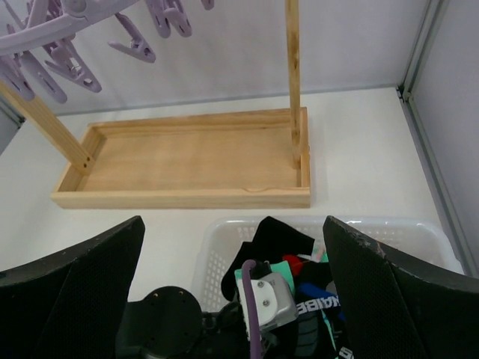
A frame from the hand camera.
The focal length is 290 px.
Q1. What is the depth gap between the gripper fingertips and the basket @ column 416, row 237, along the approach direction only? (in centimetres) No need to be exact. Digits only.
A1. 13

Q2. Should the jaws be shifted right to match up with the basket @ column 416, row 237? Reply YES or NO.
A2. YES

